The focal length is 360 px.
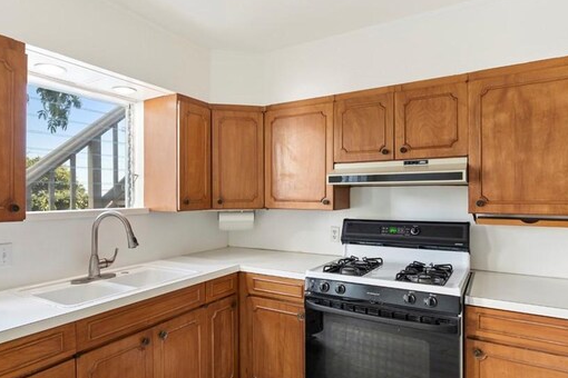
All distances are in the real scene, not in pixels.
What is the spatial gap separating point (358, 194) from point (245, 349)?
1354mm

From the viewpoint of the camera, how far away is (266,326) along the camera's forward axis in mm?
2314

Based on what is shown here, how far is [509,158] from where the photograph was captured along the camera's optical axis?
200cm

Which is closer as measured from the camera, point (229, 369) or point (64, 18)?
point (64, 18)

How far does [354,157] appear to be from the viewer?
7.92 ft

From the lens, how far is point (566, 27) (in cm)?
202

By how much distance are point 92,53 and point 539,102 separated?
2.41 m

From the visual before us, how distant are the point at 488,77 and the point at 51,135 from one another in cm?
252

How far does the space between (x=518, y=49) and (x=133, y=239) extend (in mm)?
2421

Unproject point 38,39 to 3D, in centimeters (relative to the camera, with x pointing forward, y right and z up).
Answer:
(173, -122, 75)

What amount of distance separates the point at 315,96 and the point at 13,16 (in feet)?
6.12

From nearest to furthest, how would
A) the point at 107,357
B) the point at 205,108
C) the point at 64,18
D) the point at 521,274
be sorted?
the point at 107,357 → the point at 64,18 → the point at 521,274 → the point at 205,108

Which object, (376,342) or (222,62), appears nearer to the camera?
(376,342)

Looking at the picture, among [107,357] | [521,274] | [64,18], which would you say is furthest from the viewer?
[521,274]

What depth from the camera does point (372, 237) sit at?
8.19 feet

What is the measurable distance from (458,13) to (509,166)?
1001 millimetres

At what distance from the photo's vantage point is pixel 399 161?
2268 millimetres

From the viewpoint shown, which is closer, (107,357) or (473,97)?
(107,357)

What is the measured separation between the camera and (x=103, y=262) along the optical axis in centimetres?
213

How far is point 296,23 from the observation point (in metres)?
2.47

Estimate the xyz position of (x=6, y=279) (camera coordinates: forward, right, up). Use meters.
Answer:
(1.71, -1.39, -0.45)

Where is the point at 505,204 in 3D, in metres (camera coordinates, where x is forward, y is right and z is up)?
(2.01, 1.18, -0.08)

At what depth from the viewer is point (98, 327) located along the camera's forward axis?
5.02 feet
